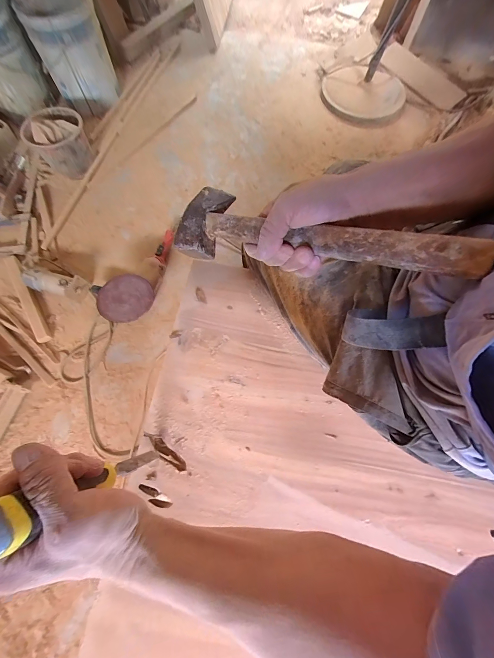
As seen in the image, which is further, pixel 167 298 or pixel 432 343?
pixel 167 298

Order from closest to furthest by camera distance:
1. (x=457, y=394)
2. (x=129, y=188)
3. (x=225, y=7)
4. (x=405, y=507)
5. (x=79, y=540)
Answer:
(x=79, y=540), (x=457, y=394), (x=405, y=507), (x=129, y=188), (x=225, y=7)

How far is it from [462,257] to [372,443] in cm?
30.7

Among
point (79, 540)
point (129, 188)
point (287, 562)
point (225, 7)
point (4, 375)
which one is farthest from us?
point (225, 7)

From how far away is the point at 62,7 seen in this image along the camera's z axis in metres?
1.030

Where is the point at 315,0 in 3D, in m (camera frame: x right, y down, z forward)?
(0.434, -2.096, 1.786)

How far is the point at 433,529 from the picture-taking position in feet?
1.298

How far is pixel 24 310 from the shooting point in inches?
40.03

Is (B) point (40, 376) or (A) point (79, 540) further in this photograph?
(B) point (40, 376)

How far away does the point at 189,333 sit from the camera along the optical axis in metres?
0.487

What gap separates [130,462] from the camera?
1.111ft

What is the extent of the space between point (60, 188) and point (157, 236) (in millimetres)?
490

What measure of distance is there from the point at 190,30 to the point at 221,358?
80.77 inches

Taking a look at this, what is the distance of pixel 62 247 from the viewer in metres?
1.117

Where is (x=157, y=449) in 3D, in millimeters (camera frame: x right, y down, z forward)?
(-134, 181, 423)

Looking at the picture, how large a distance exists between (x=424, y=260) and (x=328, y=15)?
8.258 feet

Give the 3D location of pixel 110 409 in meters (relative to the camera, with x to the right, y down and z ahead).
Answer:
(-0.448, 0.265, 0.924)

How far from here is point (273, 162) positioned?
1.291m

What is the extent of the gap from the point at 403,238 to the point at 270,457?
1.107ft

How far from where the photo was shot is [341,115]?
135.0 cm

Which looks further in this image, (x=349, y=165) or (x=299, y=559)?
(x=349, y=165)

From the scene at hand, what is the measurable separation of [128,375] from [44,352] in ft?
0.981

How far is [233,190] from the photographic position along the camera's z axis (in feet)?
4.356
